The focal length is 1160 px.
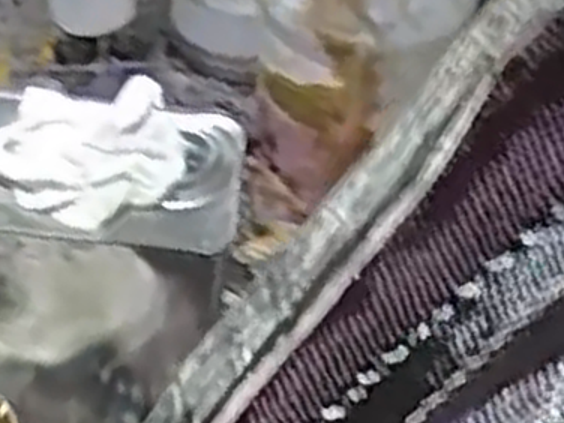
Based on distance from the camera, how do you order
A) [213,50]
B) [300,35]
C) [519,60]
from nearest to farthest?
[519,60] → [300,35] → [213,50]

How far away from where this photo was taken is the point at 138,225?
0.596 m

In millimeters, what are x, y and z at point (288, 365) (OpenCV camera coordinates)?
(2, 57, 440)

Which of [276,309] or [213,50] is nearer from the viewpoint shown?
[276,309]

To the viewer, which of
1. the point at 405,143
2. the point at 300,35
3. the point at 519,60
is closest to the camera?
the point at 519,60

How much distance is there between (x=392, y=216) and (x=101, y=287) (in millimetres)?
497

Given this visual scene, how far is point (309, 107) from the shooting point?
885 mm

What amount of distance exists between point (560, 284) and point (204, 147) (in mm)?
260

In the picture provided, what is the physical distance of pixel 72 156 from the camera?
61.0 centimetres

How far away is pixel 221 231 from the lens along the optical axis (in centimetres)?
59.8

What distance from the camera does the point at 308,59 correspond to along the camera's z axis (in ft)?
2.789

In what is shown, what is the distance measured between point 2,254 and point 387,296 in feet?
0.818

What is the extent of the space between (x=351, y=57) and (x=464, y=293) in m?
0.426

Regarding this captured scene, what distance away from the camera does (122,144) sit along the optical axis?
622mm

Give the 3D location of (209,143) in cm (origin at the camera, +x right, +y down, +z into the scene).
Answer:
(-4.1, -3.8, 64.7)

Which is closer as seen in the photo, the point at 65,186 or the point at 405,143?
the point at 405,143

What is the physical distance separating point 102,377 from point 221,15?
0.366 metres

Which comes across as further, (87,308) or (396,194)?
(87,308)

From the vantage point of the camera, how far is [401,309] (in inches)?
17.18

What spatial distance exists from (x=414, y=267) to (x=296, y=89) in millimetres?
466

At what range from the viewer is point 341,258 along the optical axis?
414mm

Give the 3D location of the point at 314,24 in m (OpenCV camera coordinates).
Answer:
(0.023, -0.134, 0.838)

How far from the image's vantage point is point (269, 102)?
913mm
